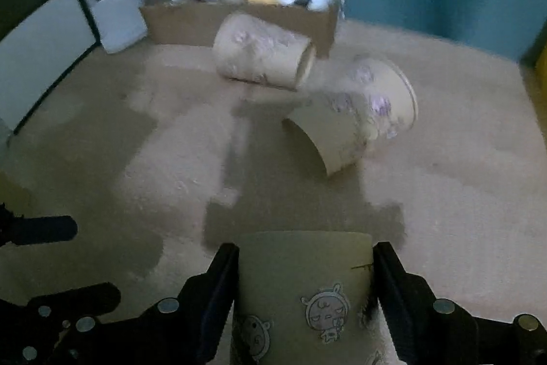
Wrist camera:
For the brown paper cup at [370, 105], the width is 5.7 centimetres.
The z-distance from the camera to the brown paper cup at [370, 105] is 19.2 centimetres.
